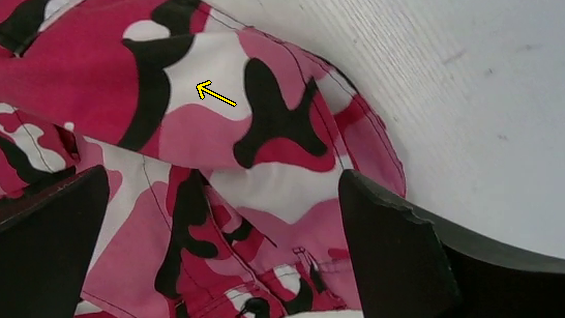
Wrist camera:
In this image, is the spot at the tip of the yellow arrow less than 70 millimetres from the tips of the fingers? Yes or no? No.
